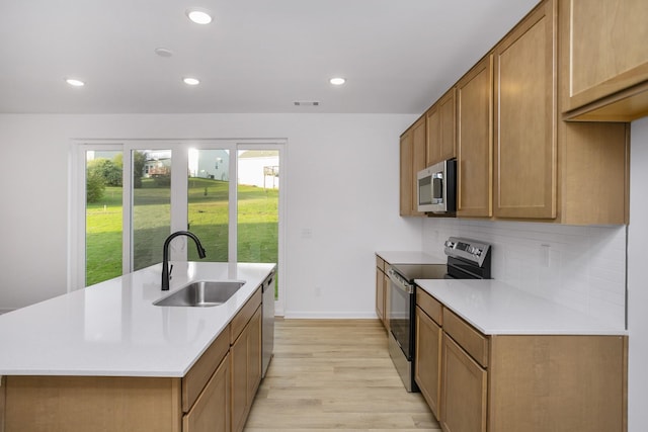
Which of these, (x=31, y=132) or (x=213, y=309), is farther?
(x=31, y=132)

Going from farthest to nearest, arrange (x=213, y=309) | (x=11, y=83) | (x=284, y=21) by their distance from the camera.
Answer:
(x=11, y=83), (x=284, y=21), (x=213, y=309)

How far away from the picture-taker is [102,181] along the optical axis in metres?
4.35

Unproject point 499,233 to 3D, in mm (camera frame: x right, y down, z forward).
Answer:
(1315, 129, 2498)

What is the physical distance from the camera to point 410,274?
278cm

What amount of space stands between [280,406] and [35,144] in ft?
14.7

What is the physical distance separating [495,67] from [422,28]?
61 centimetres

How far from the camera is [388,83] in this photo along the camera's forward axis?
10.5 feet

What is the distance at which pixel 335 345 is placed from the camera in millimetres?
3361

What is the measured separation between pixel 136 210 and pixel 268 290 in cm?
258

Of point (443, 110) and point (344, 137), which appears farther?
point (344, 137)

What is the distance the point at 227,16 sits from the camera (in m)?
2.07

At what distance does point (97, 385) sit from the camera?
110 centimetres

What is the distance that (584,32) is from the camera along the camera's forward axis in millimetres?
1243

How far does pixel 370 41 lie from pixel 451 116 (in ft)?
2.66

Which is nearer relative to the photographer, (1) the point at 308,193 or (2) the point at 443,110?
(2) the point at 443,110

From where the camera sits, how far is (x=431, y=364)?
82.4 inches

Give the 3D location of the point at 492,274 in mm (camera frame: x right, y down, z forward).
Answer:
(1289, 449, 2551)

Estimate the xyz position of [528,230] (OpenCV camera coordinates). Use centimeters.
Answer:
(132, 9, 216)

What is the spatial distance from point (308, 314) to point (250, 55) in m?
3.00

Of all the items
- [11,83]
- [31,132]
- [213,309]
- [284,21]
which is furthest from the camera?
[31,132]

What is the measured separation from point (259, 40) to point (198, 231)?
2.67 m

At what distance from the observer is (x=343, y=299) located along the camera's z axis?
4242 millimetres
